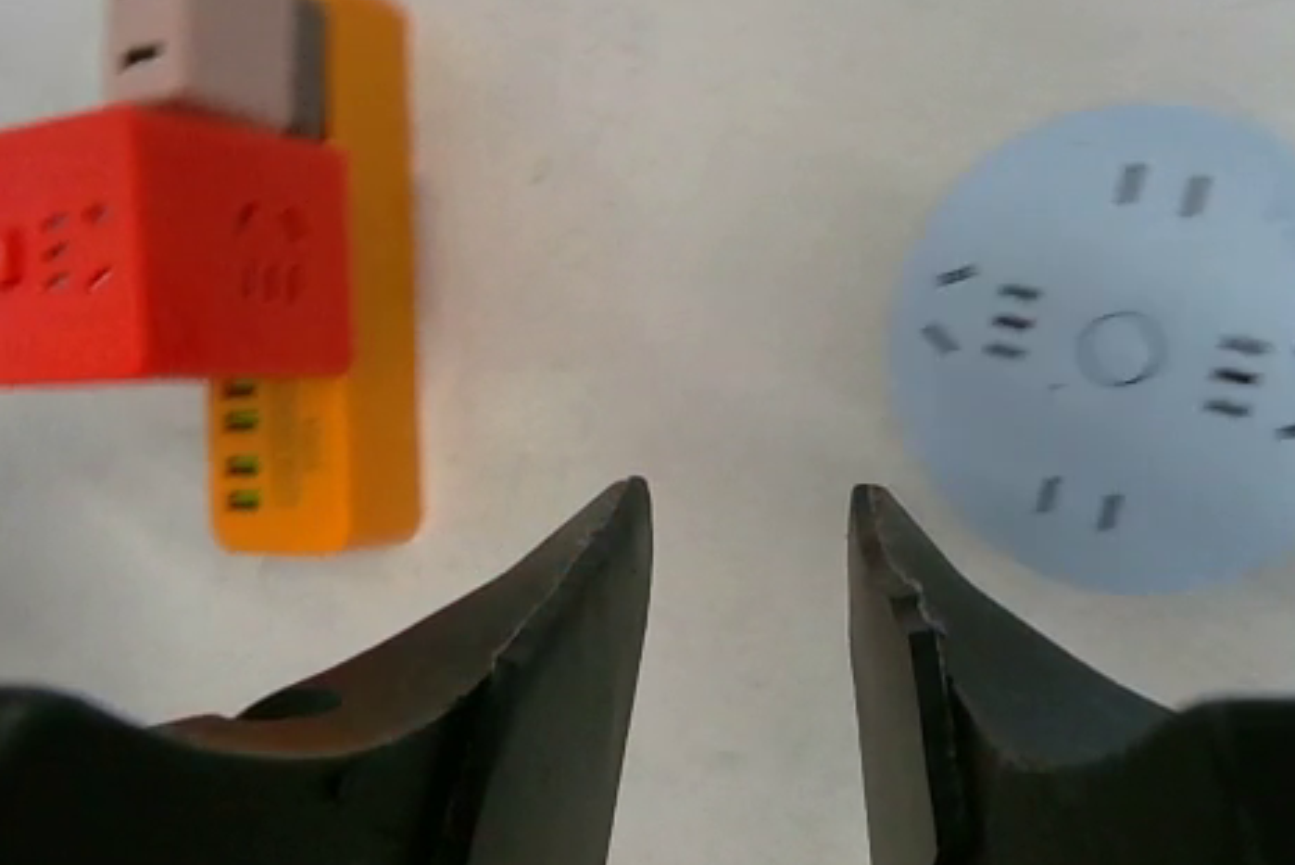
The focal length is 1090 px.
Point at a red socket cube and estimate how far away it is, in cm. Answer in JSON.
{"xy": [154, 246], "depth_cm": 22.9}
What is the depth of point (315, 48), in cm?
28.1
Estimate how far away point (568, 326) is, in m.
0.30
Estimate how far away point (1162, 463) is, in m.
0.22
